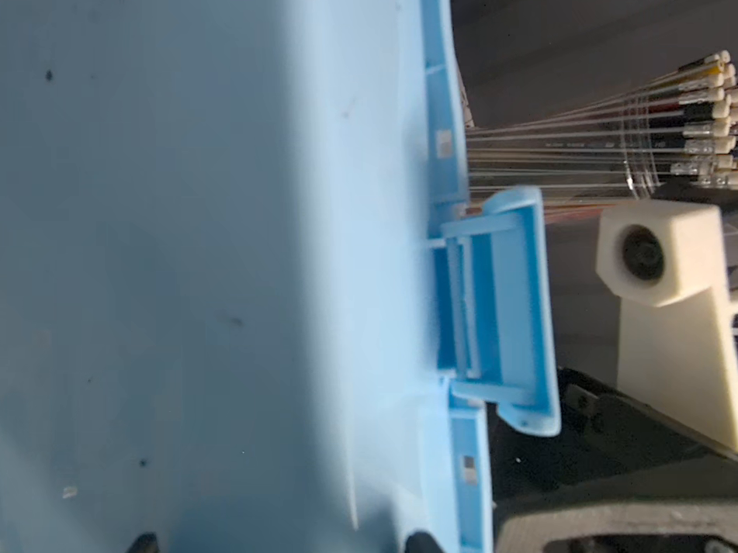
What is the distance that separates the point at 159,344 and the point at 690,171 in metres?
0.343

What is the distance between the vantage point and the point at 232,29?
0.267 ft

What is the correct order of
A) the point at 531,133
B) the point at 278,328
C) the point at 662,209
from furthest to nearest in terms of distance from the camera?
the point at 531,133
the point at 662,209
the point at 278,328

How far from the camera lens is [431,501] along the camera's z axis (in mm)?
113

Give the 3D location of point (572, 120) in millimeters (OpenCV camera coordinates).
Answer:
(134, -100, 384)

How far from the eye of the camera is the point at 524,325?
111 mm

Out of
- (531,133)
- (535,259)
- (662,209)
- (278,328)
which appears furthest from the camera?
(531,133)

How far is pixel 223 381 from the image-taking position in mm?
91

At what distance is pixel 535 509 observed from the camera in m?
0.155

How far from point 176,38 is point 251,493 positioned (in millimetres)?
75

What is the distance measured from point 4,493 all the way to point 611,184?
36.5 centimetres

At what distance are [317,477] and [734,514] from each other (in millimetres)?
123

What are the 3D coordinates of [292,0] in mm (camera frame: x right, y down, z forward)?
(-12, -39, 78)

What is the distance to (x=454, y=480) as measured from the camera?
124 mm

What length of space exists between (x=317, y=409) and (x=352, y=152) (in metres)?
0.041

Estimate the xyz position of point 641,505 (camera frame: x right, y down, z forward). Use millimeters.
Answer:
(70, 56, 154)

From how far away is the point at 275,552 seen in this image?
87mm

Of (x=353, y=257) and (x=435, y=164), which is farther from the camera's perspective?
(x=435, y=164)

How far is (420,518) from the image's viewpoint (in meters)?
0.108

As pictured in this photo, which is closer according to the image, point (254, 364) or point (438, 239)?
point (254, 364)

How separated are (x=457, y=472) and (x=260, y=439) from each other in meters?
0.054

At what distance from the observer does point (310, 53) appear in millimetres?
80

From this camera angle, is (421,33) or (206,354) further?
(421,33)
